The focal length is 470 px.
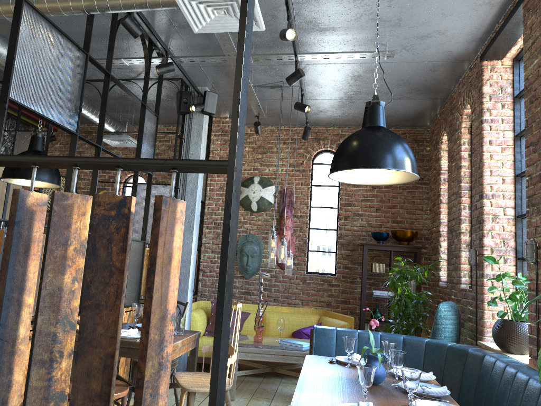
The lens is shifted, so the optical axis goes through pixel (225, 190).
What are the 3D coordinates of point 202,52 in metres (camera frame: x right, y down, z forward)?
(-0.24, -1.37, 4.63)

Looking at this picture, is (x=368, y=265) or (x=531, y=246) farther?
(x=368, y=265)

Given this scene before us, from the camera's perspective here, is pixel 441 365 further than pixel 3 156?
Yes

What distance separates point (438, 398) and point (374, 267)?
351 centimetres

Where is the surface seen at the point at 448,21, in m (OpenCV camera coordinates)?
(1.77, -1.36, 3.73)

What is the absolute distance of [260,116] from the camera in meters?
6.04

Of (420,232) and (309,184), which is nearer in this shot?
(420,232)

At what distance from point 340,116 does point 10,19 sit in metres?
4.06

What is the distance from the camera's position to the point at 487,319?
3745 mm

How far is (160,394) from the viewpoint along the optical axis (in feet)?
2.12

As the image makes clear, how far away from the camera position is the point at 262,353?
175 inches

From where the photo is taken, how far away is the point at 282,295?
6.40 metres

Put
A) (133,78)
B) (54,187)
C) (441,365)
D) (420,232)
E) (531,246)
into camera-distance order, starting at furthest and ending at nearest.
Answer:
(420,232) > (133,78) > (54,187) > (441,365) > (531,246)

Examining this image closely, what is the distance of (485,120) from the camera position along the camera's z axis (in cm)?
400

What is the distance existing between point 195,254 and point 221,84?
6.52 feet

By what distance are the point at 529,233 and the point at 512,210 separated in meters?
1.02

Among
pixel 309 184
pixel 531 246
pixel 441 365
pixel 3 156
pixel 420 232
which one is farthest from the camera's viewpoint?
pixel 309 184

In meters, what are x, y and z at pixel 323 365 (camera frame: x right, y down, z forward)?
(0.65, 1.16, 3.10)

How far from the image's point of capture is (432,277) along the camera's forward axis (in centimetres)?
577

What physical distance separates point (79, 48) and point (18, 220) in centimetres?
282

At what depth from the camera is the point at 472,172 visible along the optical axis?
4233mm

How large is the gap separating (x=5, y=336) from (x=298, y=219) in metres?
6.01

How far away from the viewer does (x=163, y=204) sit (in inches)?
25.7
